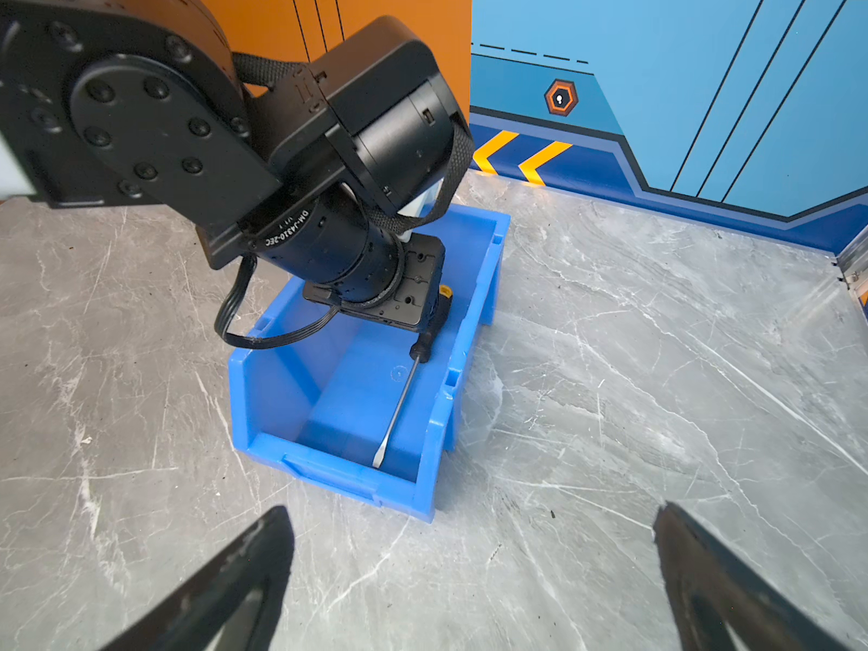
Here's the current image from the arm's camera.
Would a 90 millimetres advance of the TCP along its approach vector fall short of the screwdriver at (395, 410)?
Yep.
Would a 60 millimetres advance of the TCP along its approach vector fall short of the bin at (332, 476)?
Yep.
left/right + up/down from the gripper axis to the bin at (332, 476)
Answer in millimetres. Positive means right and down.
(-97, 121)
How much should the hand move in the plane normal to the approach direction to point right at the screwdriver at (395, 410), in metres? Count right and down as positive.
(-0.070, 0.139)
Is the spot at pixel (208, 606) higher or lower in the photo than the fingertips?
Lower.
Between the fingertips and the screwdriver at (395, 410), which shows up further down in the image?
The fingertips.
